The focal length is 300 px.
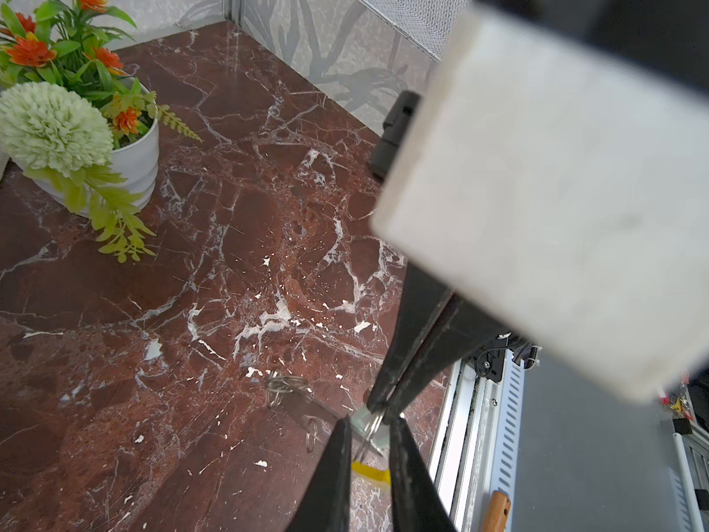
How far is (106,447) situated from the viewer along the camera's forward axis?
0.282 m

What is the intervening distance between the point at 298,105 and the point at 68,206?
1.485ft

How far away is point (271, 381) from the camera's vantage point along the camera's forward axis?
354 millimetres

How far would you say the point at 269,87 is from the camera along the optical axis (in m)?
0.604

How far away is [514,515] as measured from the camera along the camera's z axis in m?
0.376

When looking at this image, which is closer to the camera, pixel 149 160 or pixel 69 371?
pixel 69 371

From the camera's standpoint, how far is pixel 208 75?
1.824 feet

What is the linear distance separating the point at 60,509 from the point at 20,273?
212 millimetres

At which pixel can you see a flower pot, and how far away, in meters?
(132, 161), 0.312 meters

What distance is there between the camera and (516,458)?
0.415 meters

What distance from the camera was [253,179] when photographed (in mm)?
482

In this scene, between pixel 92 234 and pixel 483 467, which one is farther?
pixel 483 467

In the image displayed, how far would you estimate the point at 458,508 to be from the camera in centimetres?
35.8

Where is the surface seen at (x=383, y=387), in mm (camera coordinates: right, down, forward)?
(11, 43, 113)

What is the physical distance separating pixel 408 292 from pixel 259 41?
841 mm

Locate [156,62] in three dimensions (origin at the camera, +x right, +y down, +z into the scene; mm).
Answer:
(-334, -323, 524)

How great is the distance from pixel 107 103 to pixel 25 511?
0.317m

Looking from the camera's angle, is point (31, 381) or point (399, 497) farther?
point (31, 381)
